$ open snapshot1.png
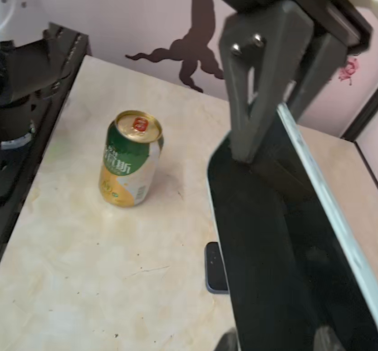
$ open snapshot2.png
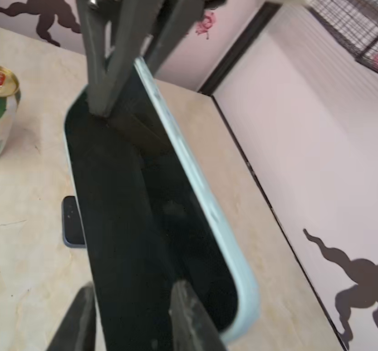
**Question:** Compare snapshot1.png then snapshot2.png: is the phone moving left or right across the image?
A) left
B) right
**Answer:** A

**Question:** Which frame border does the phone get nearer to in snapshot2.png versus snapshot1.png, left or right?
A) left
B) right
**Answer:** A

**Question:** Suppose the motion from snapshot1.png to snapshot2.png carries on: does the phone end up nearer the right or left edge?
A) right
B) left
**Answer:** B

